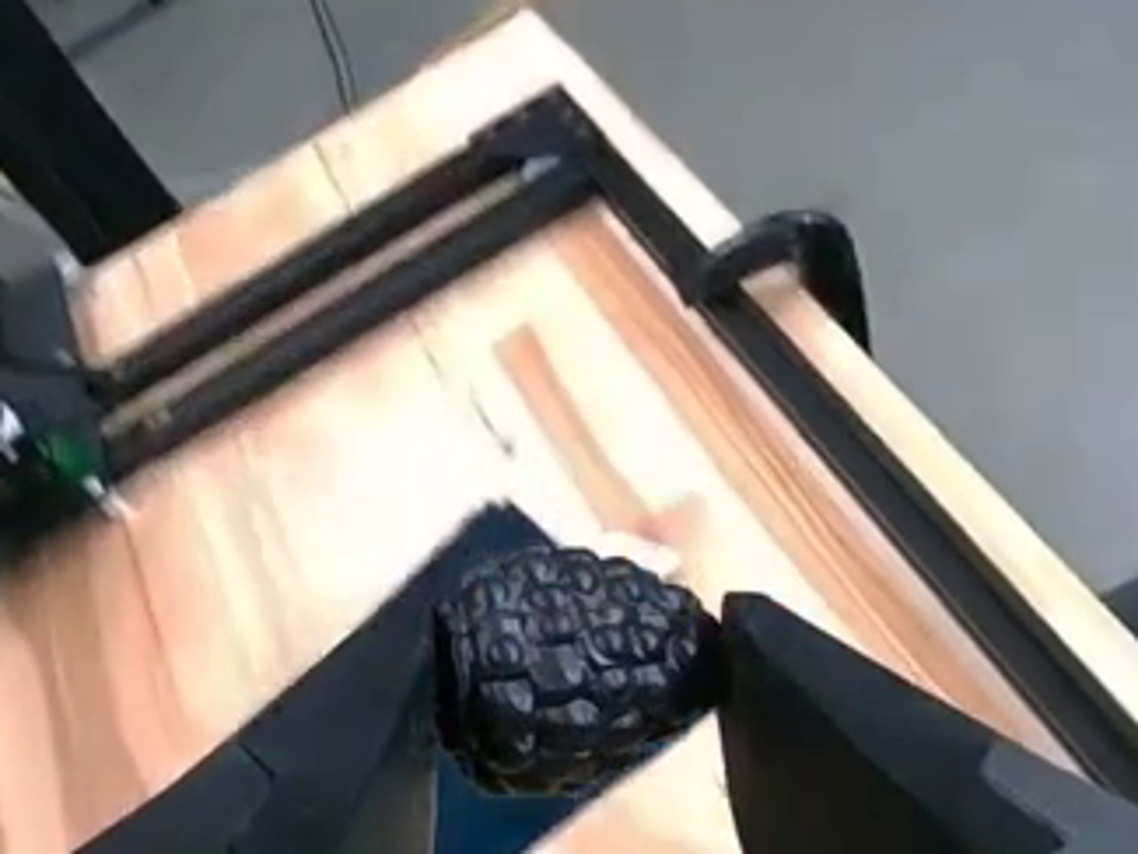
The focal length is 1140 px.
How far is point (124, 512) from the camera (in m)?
0.610
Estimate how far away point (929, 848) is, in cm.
6.5
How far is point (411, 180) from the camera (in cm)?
65.5
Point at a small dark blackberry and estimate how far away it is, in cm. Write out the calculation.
Pixel: (576, 642)
Endpoints: (577, 551), (577, 789)
Span in the image = 789 - 551 = 238 px
Physical span: about 2.1 cm
Distance = focal length * physical span / span in the image = 1140 * 2.1 / 238 = 10.1 cm
